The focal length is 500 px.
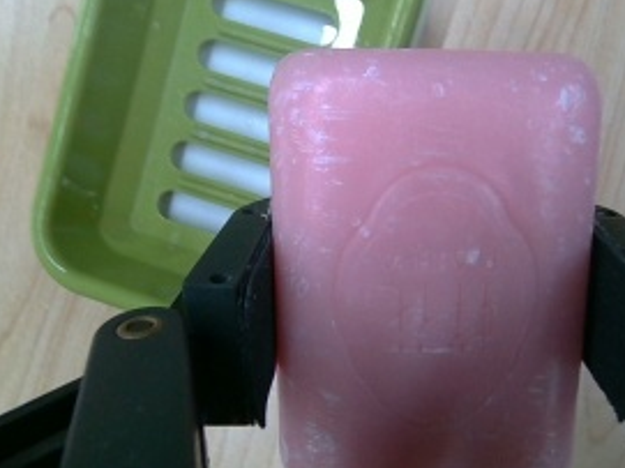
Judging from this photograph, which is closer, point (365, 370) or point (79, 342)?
point (365, 370)

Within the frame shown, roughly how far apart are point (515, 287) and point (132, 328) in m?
0.055

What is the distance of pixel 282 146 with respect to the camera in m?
0.076

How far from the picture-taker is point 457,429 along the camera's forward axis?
0.078 metres

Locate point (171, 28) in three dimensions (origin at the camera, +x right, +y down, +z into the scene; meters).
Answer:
(-0.044, -0.066, 0.165)

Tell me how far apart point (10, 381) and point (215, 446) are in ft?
0.282

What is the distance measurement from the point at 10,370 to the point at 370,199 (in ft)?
0.640

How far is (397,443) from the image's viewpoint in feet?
0.261

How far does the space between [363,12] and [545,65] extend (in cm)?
9.7

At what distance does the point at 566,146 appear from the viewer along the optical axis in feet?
0.222

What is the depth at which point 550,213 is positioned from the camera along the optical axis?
0.070m

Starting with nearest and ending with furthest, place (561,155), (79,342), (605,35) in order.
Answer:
(561,155)
(605,35)
(79,342)

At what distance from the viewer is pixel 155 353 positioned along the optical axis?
6.6 centimetres

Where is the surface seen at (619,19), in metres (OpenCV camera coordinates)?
(0.098, -0.069, 0.149)

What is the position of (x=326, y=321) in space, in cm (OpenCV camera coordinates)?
(0.2, 1.3, 7.8)

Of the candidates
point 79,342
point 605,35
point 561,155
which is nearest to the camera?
point 561,155

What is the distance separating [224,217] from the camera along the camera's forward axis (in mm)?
172

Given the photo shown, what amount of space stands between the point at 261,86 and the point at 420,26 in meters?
0.056

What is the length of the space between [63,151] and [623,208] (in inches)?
6.86

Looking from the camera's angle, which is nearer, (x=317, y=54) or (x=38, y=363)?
(x=317, y=54)

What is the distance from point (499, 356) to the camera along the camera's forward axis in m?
0.074

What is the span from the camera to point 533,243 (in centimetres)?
7.0

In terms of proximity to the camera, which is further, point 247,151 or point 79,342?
point 79,342
